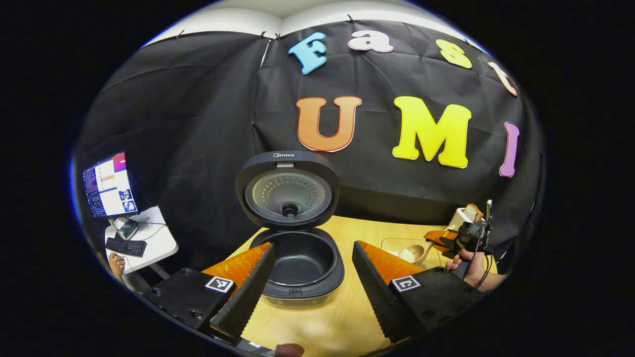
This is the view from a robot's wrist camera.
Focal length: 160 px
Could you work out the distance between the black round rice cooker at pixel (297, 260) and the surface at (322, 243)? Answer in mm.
116 millimeters.
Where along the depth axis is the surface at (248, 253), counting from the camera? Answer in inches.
4.4 inches.
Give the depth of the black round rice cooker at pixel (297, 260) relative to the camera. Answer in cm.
40.5 centimeters.
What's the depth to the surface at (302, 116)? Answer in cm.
69.8 centimeters.
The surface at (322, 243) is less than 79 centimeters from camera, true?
Yes.
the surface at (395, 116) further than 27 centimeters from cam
Yes.
